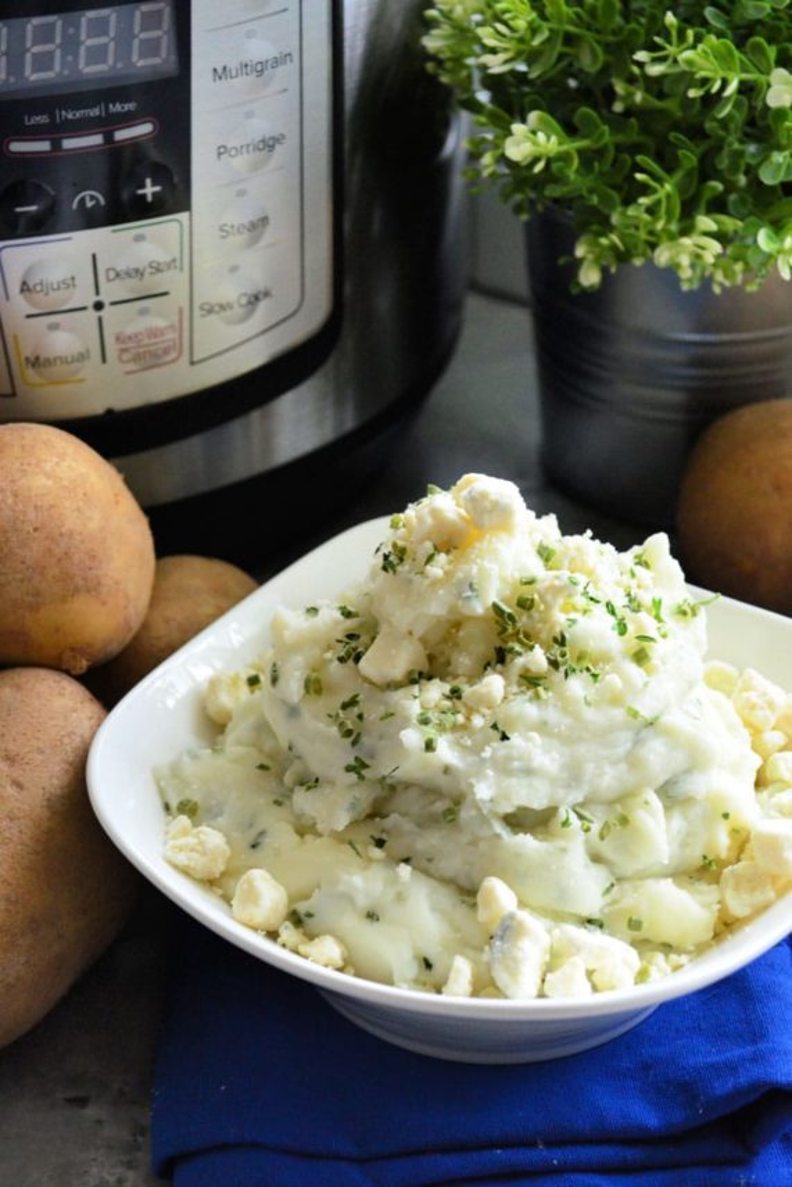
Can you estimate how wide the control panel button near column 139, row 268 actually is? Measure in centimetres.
Maybe 2.2 centimetres.
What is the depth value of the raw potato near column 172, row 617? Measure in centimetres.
Looks like 71.4 centimetres.
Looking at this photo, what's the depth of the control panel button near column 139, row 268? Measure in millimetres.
I'd estimate 687 millimetres.
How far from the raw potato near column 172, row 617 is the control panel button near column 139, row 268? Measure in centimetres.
10.1 centimetres
